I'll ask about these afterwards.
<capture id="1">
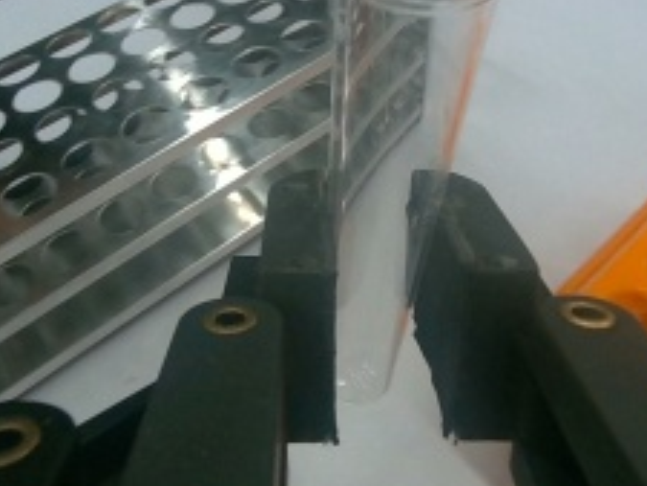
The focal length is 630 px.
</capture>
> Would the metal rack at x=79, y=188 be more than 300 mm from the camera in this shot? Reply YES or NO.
NO
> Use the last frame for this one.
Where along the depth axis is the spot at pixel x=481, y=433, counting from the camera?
87 mm
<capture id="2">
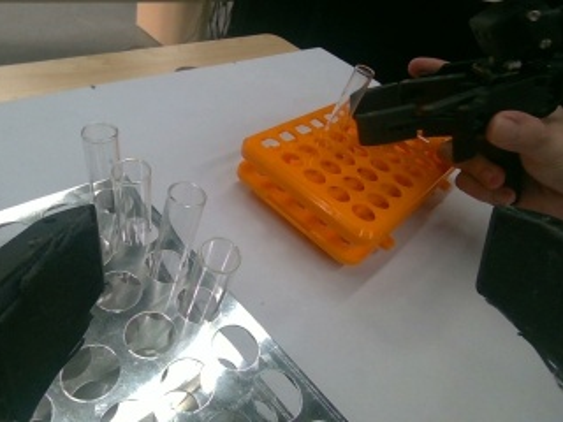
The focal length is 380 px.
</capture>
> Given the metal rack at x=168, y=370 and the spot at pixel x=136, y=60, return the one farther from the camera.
the spot at pixel x=136, y=60
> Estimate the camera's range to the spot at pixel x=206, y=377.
135 mm
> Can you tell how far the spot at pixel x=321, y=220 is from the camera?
289 mm
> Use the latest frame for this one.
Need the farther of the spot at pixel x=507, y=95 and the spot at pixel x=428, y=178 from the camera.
the spot at pixel x=428, y=178
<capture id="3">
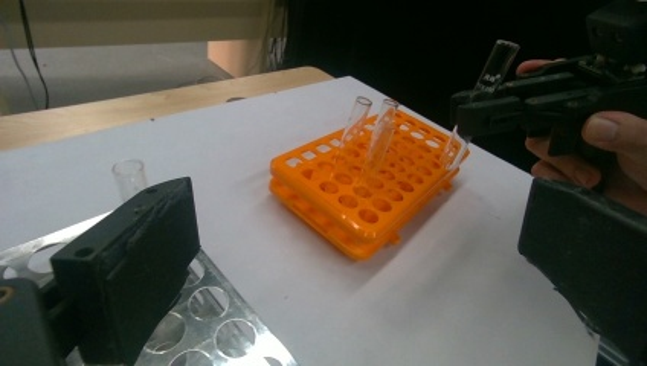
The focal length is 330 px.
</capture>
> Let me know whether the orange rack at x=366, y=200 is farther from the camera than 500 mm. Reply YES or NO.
NO
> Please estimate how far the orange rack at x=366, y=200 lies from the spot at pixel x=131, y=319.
246 mm
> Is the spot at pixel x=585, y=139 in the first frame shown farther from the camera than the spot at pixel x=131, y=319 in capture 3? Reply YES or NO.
YES
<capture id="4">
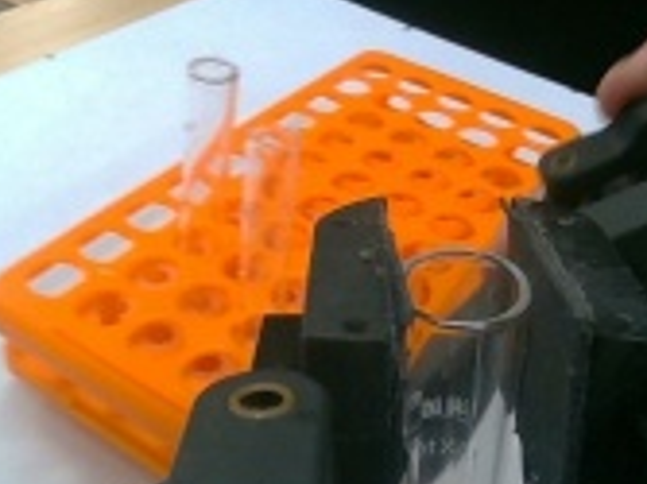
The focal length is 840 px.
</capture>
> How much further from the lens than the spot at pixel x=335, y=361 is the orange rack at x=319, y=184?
251 mm
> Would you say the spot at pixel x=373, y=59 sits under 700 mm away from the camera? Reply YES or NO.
YES
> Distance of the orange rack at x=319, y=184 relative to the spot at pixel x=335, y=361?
254 mm
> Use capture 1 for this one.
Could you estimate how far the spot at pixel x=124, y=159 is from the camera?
208 mm
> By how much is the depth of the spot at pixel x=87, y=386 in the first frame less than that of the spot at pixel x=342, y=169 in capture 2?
64 mm
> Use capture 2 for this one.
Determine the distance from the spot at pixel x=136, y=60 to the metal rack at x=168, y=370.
452 mm
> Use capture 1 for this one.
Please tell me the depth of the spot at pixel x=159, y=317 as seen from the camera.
254 mm
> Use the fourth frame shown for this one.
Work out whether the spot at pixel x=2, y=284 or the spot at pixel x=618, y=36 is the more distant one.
the spot at pixel x=618, y=36
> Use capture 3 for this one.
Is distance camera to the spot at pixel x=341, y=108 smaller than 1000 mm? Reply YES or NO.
YES
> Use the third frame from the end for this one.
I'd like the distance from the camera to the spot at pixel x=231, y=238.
283 mm
